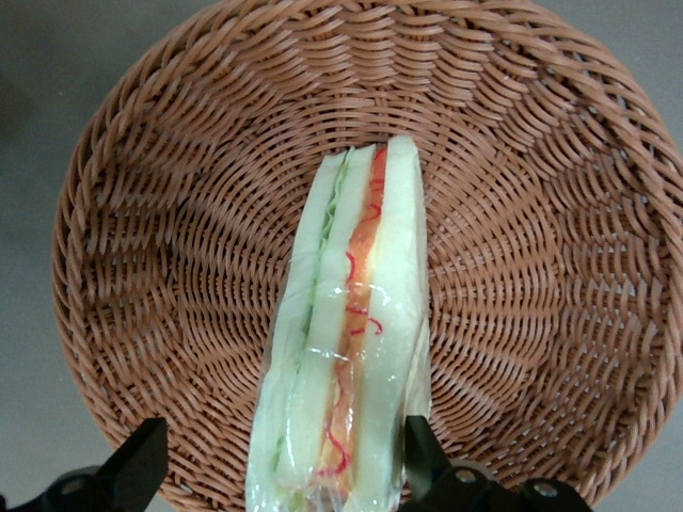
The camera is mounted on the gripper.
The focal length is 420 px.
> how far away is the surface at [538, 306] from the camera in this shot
About 0.223 metres.
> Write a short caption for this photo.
A wrapped sandwich resting in a round wicker basket.
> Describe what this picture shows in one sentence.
A wrapped sandwich with white bread and an orange-red filling lies in a round woven basket on a grey surface, with two black gripper fingers at the bottom edge.
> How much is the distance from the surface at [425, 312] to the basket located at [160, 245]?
About 0.149 metres.
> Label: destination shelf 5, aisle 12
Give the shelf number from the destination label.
Shelf 5
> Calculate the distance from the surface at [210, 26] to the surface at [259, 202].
About 0.086 metres.
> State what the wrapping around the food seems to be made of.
Clear plastic
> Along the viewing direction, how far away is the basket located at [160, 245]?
About 0.226 metres.
